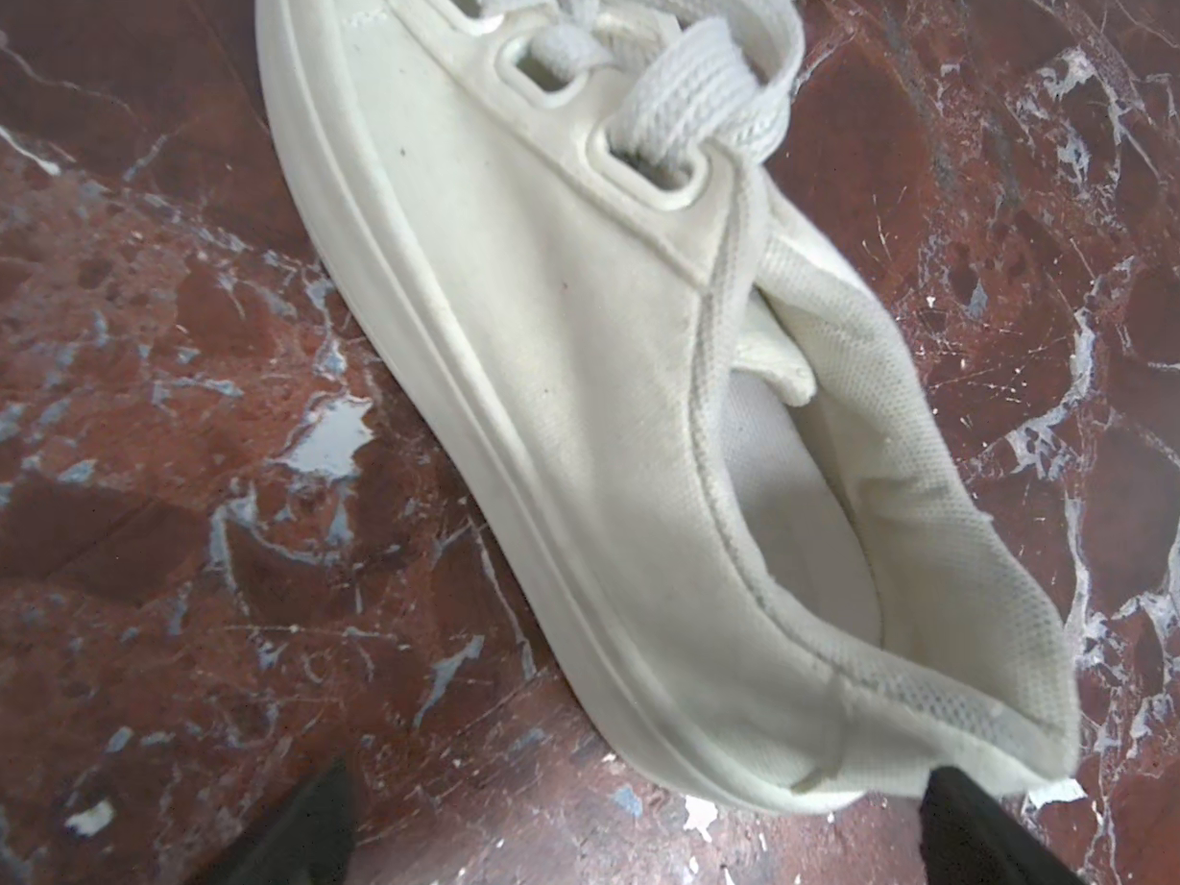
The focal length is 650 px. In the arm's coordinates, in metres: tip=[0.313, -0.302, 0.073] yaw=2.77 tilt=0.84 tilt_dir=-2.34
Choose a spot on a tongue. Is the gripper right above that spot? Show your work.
Tongue: pixel (768, 357)
Spot straight below the gripper: (515, 751)
Error right in the image ≈ 0.022 m
Error up in the image ≈ 0.067 m
Image right, in the arm's axes = (cos(yaw), sin(yaw)) = (cos(2.77), sin(2.77)) = (-0.932, 0.363)
Image up, in the arm's axes = (-sin(yaw), cos(yaw)) = (-0.363, -0.932)
Move = error right * image right + error up * image up = 0.022 * (-0.932, 0.363) + 0.067 * (-0.363, -0.932) = (-0.045, -0.054) m
Goal = tip + move = (0.313, -0.302) + (-0.045, -0.054) = (0.268, -0.356) m
Length of the move = sqrt((-0.045)^2 + (-0.054)^2) = 0.070 m
Lined up (within 0.02 m)? 0.070 >= 0.02, so no
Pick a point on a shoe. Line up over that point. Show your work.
Shoe: pixel (640, 350)
Spot straight below the gripper: (515, 751)
Error right in the image ≈ -0.003 m
Error up in the image ≈ 0.063 m
Image right, in the arm's axes = (cos(yaw), sin(yaw)) = (cos(2.77), sin(2.77)) = (-0.932, 0.363)
Image up, in the arm's axes = (-sin(yaw), cos(yaw)) = (-0.363, -0.932)
Move = error right * image right + error up * image up = -0.003 * (-0.932, 0.363) + 0.063 * (-0.363, -0.932) = (-0.020, -0.060) m
Goal = tip + move = (0.313, -0.302) + (-0.020, -0.060) = (0.293, -0.362) m
Length of the move = sqrt((-0.020)^2 + (-0.060)^2) = 0.063 m
Already lined up (within 0.02 m)? 0.063 >= 0.02, so no
